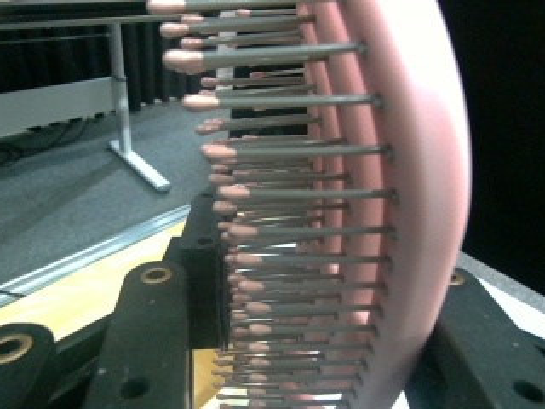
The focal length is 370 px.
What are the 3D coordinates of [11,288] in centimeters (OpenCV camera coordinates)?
(-82.1, 26.5, 109.5)

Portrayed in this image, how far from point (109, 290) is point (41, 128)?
188.0 centimetres

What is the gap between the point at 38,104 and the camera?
141.5 cm

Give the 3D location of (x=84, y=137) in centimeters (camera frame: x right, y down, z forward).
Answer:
(-99.9, -35.7, 188.7)

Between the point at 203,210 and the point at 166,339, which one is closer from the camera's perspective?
the point at 166,339

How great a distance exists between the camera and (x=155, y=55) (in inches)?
82.54

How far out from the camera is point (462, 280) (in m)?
0.077

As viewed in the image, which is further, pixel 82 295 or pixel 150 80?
pixel 150 80

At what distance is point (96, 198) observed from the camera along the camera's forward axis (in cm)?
150.8

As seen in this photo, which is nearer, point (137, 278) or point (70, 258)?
point (137, 278)

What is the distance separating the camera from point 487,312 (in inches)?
2.66

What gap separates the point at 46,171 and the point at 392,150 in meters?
1.877

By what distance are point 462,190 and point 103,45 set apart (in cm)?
199.3

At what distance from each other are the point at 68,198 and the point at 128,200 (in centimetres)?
24.3

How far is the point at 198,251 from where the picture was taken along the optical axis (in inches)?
3.18

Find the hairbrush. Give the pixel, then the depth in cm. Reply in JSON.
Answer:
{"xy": [395, 205], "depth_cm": 5.7}

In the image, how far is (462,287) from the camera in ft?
0.246

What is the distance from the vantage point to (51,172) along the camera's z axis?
1605mm
